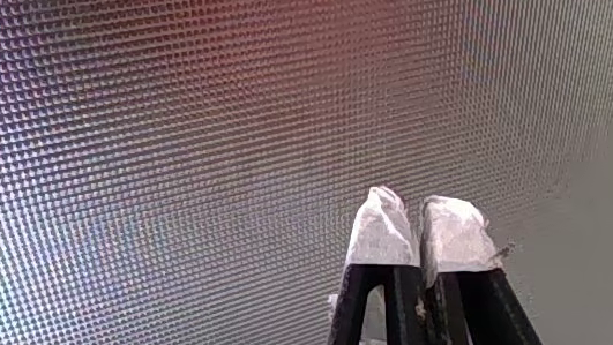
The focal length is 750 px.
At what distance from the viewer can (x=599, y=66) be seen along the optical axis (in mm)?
171

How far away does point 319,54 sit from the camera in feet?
0.479

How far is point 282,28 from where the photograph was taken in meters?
0.144

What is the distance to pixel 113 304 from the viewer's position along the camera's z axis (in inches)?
5.90
